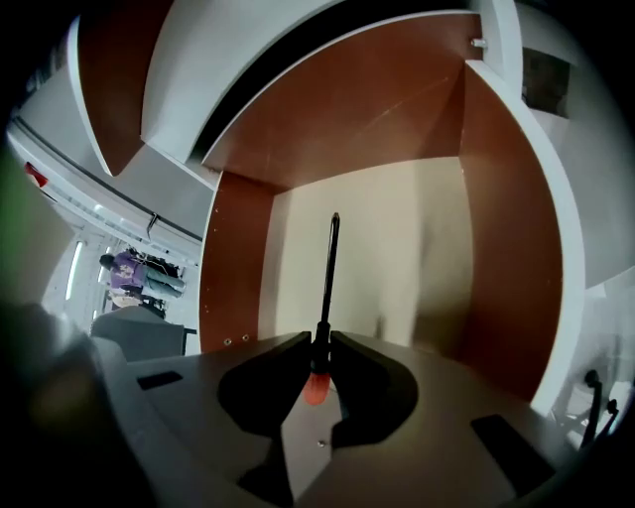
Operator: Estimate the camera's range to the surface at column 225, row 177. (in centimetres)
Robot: About 17.9 centimetres.
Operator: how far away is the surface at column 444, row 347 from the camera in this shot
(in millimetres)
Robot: About 93 millimetres.
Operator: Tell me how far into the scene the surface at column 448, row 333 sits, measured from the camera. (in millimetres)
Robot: About 94 millimetres.
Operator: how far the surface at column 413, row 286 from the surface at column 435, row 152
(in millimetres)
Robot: About 132 millimetres.
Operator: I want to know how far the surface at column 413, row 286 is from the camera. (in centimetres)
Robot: About 11.7 centimetres.
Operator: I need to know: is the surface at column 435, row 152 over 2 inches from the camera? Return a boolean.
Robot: True
